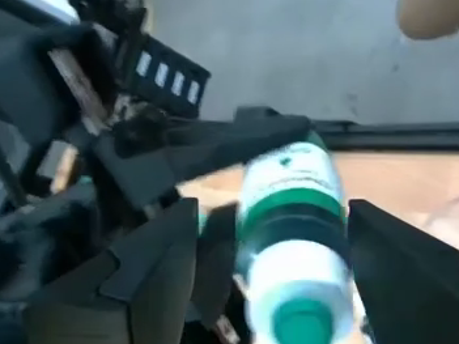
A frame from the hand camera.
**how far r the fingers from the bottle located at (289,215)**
Roughly 0.4 inches.

